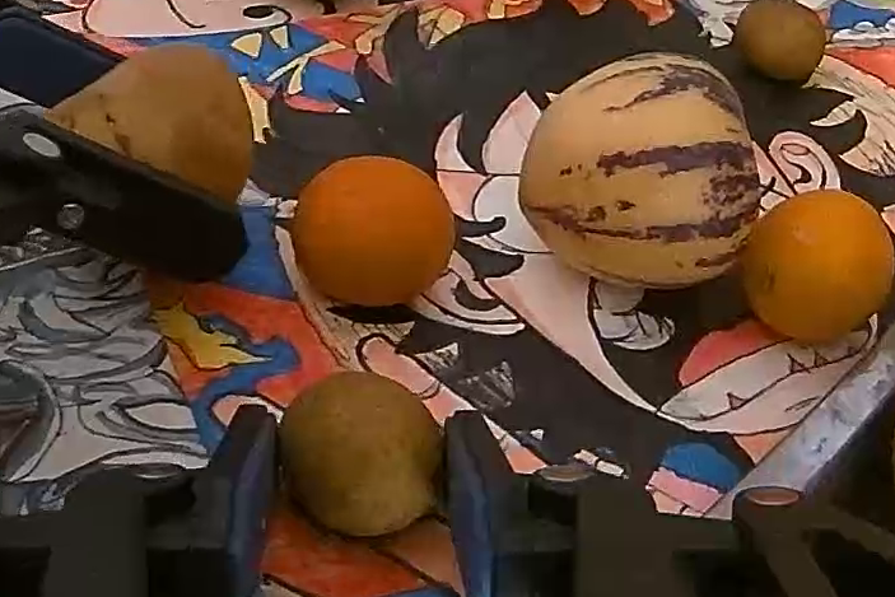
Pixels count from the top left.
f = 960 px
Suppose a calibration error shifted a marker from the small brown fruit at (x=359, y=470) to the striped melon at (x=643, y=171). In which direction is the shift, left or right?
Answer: Right.
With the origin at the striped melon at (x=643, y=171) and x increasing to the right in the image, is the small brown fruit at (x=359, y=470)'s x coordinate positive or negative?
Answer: Negative.
